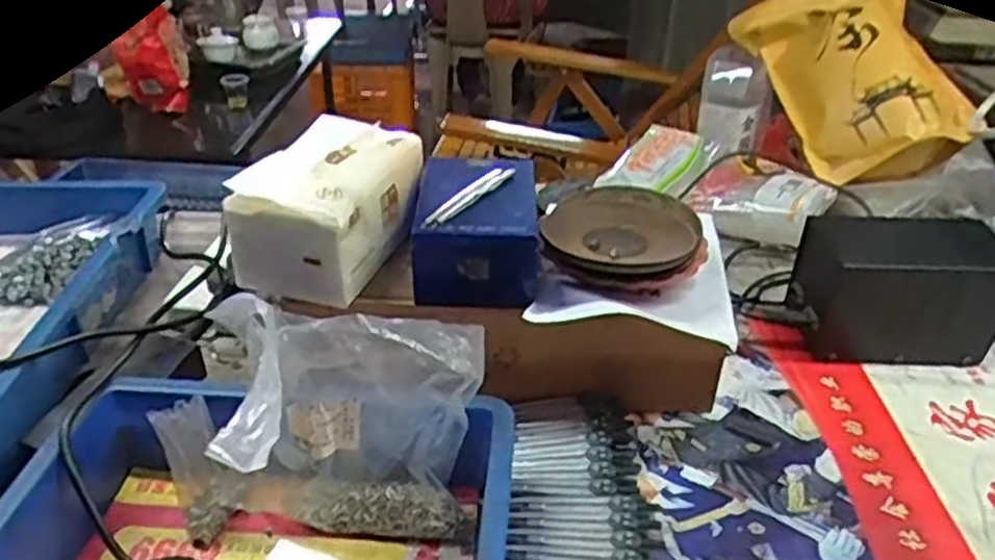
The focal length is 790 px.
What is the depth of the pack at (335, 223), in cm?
62.0
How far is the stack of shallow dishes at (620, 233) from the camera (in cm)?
63.5
